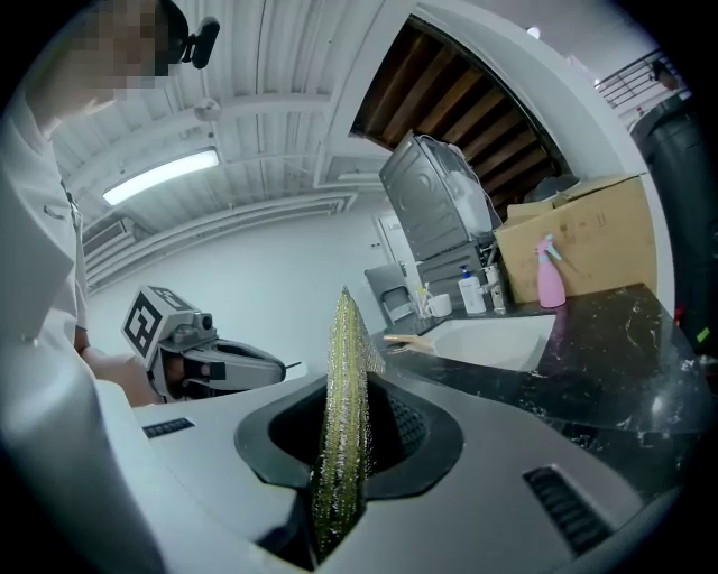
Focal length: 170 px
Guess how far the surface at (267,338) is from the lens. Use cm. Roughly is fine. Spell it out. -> two hundred nine centimetres
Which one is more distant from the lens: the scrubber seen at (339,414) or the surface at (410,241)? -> the surface at (410,241)
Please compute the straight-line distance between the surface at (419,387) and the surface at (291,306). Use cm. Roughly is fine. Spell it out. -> two hundred forty centimetres
